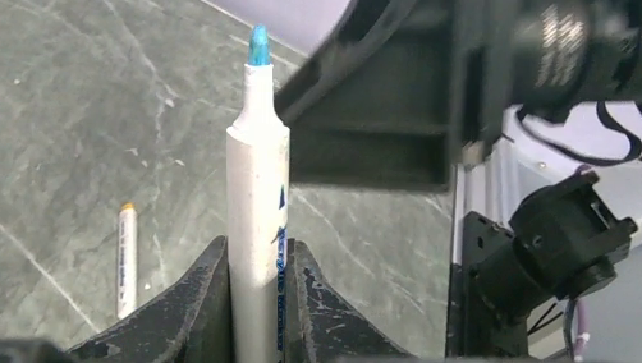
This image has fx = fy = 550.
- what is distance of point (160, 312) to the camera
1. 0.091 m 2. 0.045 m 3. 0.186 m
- 1
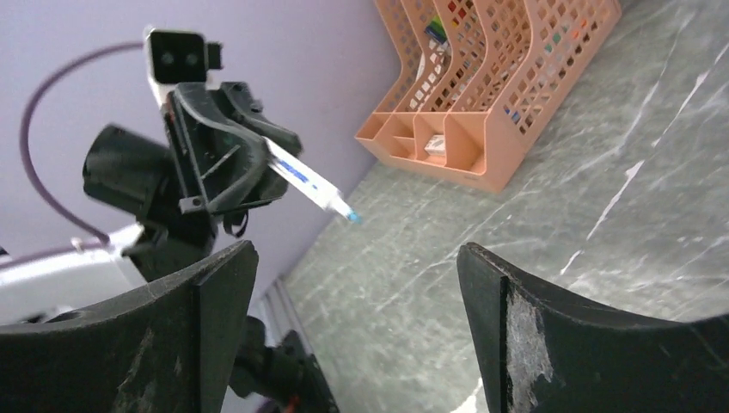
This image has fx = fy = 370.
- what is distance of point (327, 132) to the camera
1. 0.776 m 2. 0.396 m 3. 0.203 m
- 1
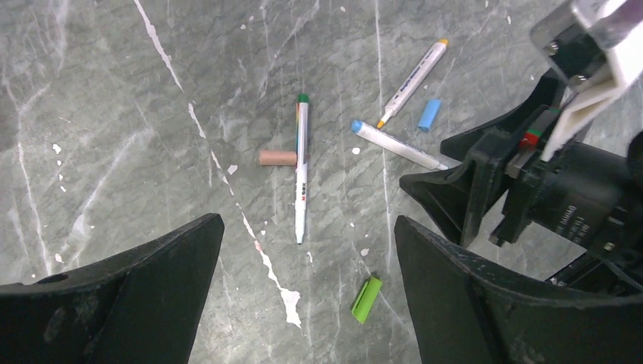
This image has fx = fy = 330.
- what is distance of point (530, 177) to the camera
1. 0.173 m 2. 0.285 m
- 1
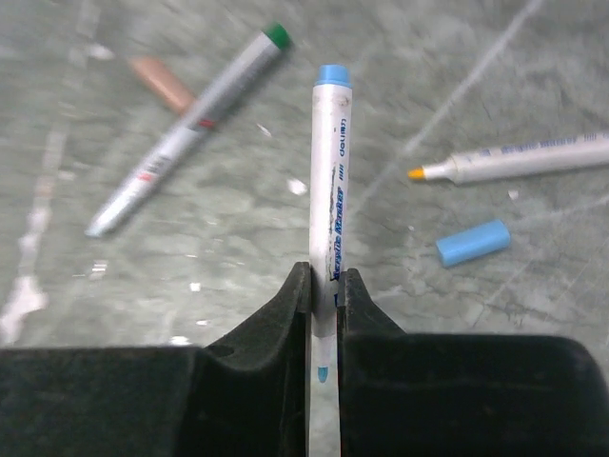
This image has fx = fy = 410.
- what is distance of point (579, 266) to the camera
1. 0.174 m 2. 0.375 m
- 1
